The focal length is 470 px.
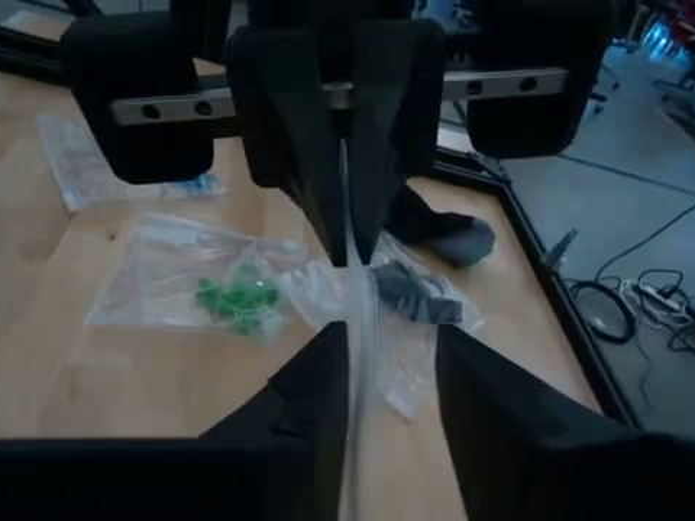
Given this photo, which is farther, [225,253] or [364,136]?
[225,253]

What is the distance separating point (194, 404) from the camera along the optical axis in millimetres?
331

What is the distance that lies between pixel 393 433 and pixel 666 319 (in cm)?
207.9

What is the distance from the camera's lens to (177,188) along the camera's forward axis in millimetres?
484

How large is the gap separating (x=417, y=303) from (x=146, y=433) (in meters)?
0.26

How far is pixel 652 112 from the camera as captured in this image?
4423 mm

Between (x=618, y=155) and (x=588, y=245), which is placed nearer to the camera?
(x=588, y=245)

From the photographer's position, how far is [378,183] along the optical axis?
137mm

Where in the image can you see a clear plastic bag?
(362, 348)

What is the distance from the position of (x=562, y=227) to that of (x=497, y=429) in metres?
2.48

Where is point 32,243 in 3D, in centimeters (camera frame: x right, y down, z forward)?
(-25.9, -1.4, 38.0)

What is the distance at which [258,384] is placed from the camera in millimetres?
359

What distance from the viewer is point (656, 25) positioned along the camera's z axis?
4.61 m

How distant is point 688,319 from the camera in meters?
2.03

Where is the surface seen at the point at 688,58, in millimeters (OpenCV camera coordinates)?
(3259, -1934, 4499)

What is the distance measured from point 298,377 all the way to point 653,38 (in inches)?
234.33

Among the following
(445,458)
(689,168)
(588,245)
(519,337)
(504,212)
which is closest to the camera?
(445,458)

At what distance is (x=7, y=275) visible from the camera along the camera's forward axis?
35.3cm
